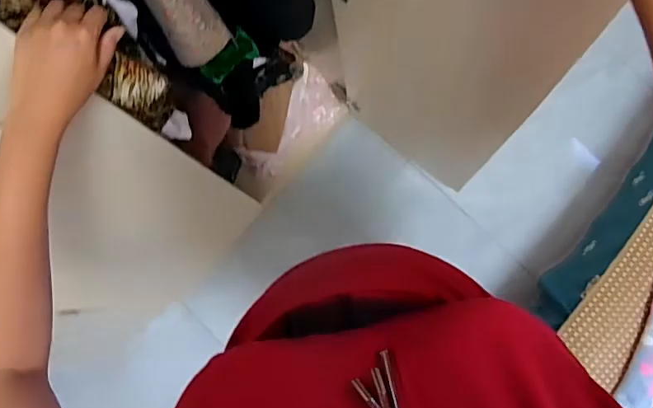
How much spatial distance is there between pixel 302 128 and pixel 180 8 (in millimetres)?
893

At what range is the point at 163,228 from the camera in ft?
3.096

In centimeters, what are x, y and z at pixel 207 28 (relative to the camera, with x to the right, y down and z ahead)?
(-15.1, -22.0, 60.2)

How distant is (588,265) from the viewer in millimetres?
1182

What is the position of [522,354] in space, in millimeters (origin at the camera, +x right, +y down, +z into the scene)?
(119, 93, 284)

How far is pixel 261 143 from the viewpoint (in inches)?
49.84

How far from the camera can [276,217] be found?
1.564m

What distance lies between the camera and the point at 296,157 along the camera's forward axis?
147.3cm

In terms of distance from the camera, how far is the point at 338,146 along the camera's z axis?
1.492m

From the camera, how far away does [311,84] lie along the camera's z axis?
1.383m

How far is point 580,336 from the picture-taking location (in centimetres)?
95.6

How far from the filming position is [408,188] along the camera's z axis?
4.873 ft

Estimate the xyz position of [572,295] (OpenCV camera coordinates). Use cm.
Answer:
(62.3, 24.1, 116.7)
